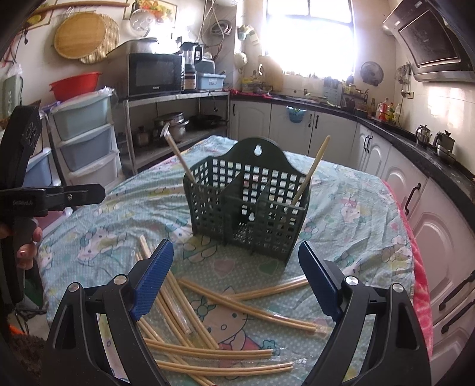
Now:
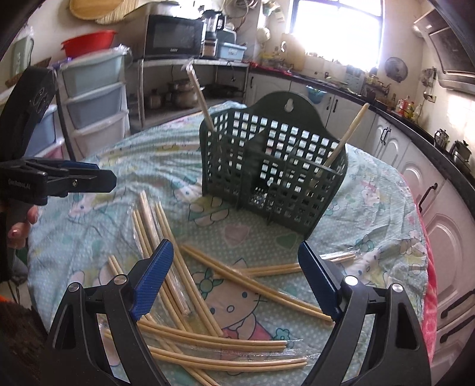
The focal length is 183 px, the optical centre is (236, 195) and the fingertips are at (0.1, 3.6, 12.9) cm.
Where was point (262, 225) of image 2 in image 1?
[246, 256]
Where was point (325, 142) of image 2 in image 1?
[293, 178]
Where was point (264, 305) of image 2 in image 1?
[251, 322]
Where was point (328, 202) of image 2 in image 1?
[298, 232]
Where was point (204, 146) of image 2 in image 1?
[189, 194]
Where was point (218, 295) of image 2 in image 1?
[212, 317]
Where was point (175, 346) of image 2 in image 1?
[181, 359]
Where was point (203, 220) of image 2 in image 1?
[195, 257]
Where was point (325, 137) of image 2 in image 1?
[293, 173]
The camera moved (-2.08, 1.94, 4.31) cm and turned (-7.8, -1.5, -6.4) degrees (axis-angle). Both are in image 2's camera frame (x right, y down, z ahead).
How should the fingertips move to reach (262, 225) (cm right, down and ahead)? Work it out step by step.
Match in image 1: (246, 256)
Lens distortion: small
Without the rotation = (246, 256) rotated by (7.8, 1.5, 6.4) degrees = (245, 230)
Shift in x = 245 - 262 = -17 px
Pixels from centre = 245 - 236 = 9 px
Depth = (focal length * move right - pixels from centre * move ahead) / shift = (183 * (-2.08) - 9 * 4.31) / (-17) = (-380.64 - 38.79) / (-17) = -419.43 / (-17) = 24.7 cm
Right of the camera ~ 3.7 cm
Down from the camera ~ 4.2 cm
From the fingertips = (right, down, depth) - fingertips = (3.7, 4.2, 24.7) - (0.1, 3.6, 12.9) = (3.6, 0.6, 11.8) cm
Between the fingers? no
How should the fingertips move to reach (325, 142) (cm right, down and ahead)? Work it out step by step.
Match in image 1: (293, 178)
Lens distortion: too large to triangulate
Estimated depth ~ 22.0 cm
Right of the camera ~ 12.2 cm
Down from the camera ~ -7.2 cm
From the fingertips = (right, down, depth) - fingertips = (12.2, -7.2, 22.0) - (0.1, 3.6, 12.9) = (12.1, -10.8, 9.1) cm
Between the fingers? no
